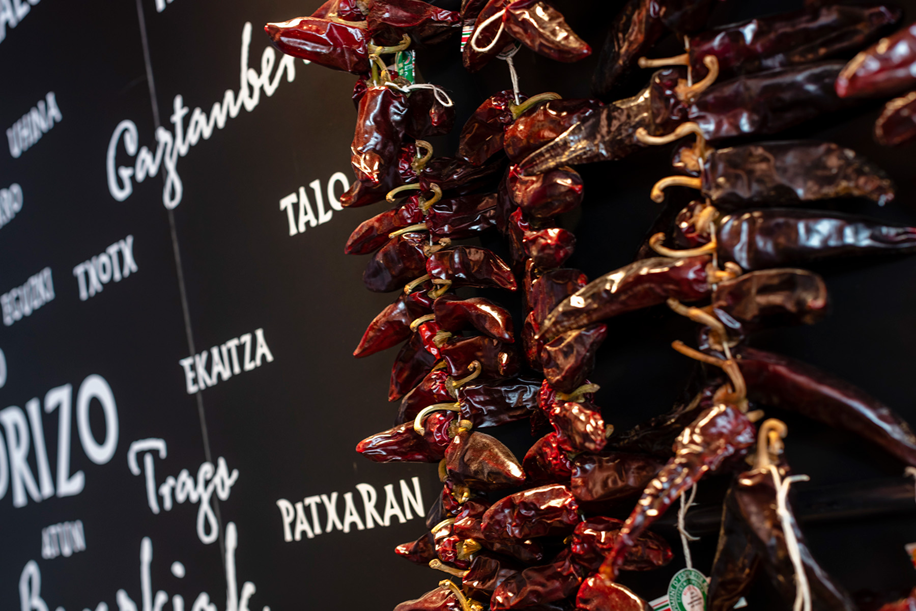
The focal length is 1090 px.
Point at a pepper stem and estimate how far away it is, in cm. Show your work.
Position in the image: (680, 253)
Opposite edges: (649, 245), (714, 250)
Size in the image = sqrt((714 - 649)^2 + (250 - 245)^2) = 65 px
Real size ≈ 3.5 cm
Depth = focal length * real size / size in the image = 1090 * 3.5 / 65 = 58.7 cm
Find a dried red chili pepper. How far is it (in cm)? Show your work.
Position in the image: (629, 292)
Opposite edges: (541, 324), (710, 260)
Size in the image = sqrt((710 - 541)^2 + (324 - 260)^2) = 181 px
Real size ≈ 9.7 cm
Depth = focal length * real size / size in the image = 1090 * 9.7 / 181 = 58.4 cm
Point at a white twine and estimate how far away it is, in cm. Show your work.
Position in the image: (683, 528)
Opposite edges: (687, 567), (693, 484)
Size in the image = sqrt((693 - 687)^2 + (567 - 484)^2) = 83 px
Real size ≈ 4.6 cm
Depth = focal length * real size / size in the image = 1090 * 4.6 / 83 = 60.4 cm
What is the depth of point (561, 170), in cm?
63.8
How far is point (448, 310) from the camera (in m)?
0.727
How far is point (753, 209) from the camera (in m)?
0.556
